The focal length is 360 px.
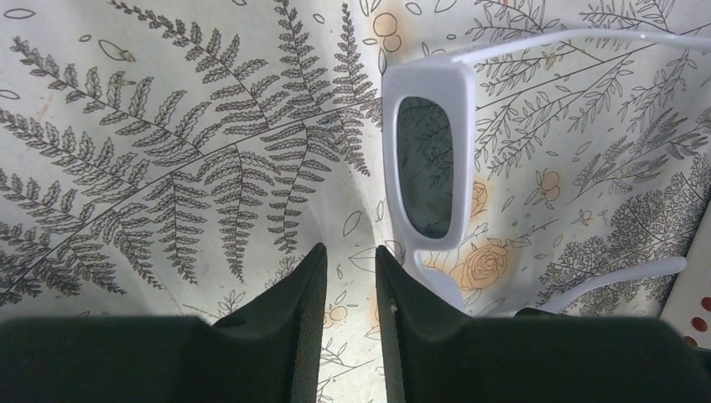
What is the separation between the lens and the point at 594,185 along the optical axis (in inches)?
7.22

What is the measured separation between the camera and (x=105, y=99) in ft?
0.362

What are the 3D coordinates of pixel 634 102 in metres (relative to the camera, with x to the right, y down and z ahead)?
(0.132, -0.049, 0.170)

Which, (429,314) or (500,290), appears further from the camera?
(500,290)

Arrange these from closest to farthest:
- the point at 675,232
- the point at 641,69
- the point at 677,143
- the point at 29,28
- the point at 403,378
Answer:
the point at 403,378, the point at 29,28, the point at 641,69, the point at 677,143, the point at 675,232

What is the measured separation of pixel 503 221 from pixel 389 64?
0.094m

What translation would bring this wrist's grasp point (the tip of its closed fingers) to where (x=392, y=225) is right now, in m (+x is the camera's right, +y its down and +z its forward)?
(0.018, -0.010, 0.008)

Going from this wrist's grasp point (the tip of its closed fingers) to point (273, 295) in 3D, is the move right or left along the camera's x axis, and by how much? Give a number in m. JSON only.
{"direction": "left", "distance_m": 0.019}

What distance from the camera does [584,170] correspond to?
17.7 centimetres

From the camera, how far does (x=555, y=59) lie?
15.0cm

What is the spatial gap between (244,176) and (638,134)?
0.622 ft

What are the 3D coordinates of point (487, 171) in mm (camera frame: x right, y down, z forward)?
(58, -15, 161)

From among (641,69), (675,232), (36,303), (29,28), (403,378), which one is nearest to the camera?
(403,378)

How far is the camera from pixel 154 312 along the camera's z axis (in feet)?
0.464

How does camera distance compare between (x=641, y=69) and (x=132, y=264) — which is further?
(x=641, y=69)

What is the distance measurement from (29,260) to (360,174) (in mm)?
119

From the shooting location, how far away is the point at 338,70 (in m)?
0.127

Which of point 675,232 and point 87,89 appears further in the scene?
point 675,232

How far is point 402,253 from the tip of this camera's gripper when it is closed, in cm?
2.8

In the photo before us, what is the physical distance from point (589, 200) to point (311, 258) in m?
0.151

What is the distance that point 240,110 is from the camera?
12.3 cm

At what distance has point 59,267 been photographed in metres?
0.125

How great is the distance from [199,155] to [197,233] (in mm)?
30

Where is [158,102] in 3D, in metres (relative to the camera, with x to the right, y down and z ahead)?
(-0.064, -0.033, 0.115)

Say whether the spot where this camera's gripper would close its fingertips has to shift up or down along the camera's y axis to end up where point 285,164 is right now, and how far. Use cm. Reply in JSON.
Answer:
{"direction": "up", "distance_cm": 3.4}

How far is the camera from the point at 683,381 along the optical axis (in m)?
0.030

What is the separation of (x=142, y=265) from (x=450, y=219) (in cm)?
12.2
